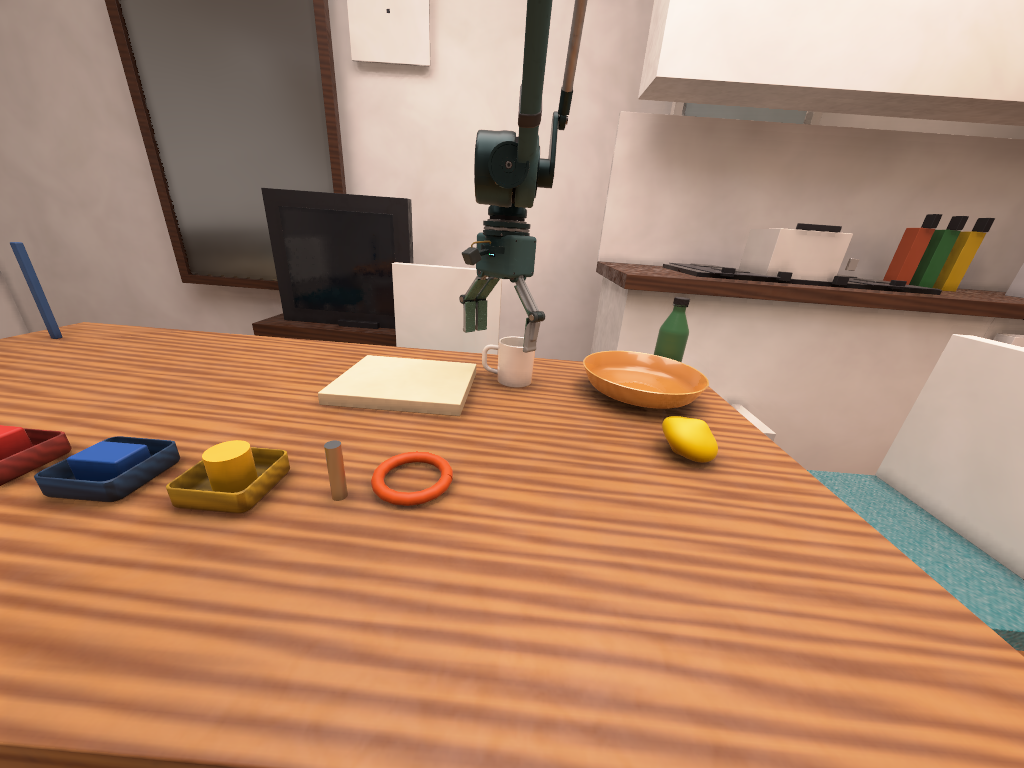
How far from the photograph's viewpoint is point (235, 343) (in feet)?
3.098

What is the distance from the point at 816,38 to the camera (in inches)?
44.45

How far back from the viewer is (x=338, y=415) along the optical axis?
2.090 ft

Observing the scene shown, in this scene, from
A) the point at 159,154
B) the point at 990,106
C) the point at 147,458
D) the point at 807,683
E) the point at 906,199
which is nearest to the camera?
the point at 807,683

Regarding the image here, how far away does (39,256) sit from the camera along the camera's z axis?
7.326 feet

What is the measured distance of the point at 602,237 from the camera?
1714 mm

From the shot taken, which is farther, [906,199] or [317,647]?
[906,199]

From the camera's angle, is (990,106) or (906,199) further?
(906,199)

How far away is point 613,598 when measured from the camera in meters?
0.350

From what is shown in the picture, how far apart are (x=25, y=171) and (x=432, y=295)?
2588mm

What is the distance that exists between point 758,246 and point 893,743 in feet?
4.975

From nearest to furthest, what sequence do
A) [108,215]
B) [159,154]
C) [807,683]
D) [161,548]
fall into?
1. [807,683]
2. [161,548]
3. [159,154]
4. [108,215]

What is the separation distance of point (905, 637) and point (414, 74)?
8.039ft

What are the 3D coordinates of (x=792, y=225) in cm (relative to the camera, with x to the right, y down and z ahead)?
(128.0, -72.3, 166.0)

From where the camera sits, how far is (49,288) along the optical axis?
7.574 feet

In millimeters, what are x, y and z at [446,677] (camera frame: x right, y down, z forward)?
(-50, 225, 279)

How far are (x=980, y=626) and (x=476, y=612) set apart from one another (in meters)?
0.483

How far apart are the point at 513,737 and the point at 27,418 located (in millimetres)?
835

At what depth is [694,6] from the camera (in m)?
1.113

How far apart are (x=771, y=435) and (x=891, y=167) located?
136.1 centimetres

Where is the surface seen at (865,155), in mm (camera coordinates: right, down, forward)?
(1502, -971, 1546)

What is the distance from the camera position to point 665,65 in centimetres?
117.0

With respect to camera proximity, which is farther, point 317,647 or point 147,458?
point 147,458
